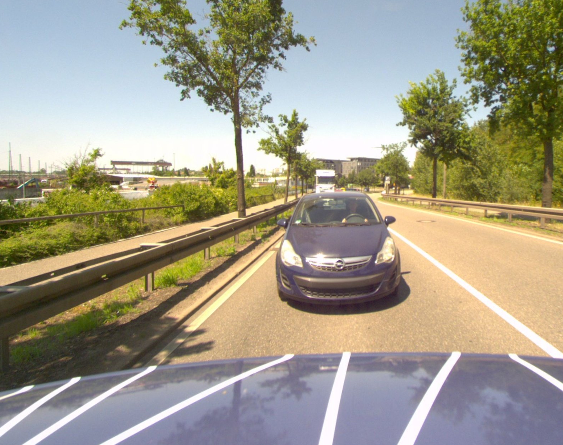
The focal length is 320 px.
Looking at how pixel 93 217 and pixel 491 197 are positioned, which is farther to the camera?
pixel 491 197

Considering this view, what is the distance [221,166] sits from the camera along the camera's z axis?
98.1 feet

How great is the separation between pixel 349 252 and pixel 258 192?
28299 mm

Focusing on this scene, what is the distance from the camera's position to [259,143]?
898 inches

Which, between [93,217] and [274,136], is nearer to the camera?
[93,217]

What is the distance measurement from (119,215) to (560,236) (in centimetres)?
1294

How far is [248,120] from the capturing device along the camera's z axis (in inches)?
442

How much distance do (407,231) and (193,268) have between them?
7503 mm

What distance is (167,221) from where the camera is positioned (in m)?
14.2

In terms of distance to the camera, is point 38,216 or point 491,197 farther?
point 491,197

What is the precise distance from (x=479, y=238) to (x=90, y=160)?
737 inches

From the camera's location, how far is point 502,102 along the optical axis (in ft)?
37.0

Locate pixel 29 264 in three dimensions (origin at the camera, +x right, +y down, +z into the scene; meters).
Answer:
(-4.88, 0.77, 7.82)

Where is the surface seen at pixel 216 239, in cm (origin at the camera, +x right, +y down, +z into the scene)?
(-112, 30, 655)

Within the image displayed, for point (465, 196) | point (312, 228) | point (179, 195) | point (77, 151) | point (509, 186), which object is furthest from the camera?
point (465, 196)

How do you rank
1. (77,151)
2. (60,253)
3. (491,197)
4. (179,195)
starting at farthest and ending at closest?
(491,197) > (77,151) > (179,195) > (60,253)

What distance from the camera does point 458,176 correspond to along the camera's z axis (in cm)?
2742

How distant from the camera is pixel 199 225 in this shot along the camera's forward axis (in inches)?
593

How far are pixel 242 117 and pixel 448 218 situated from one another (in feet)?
35.0

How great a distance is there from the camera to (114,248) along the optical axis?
9.80 meters

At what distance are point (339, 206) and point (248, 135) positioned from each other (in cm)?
649

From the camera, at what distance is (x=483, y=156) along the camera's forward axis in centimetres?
2441

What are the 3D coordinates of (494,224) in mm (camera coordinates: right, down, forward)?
(8272, 138, 11255)
